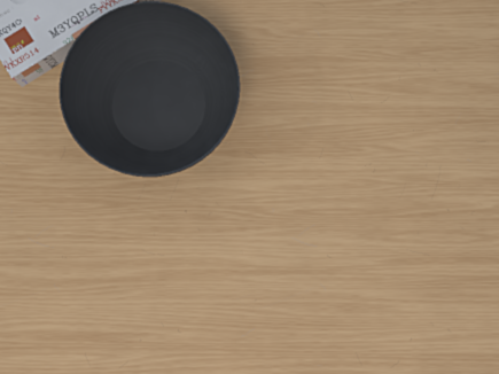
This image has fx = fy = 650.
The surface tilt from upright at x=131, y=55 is 42°.
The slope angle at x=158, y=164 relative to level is 55°.
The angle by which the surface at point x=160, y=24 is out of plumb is 27°.
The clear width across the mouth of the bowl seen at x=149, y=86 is 12.4 centimetres.
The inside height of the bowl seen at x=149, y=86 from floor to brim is 4.9 centimetres.
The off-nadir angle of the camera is 8°.
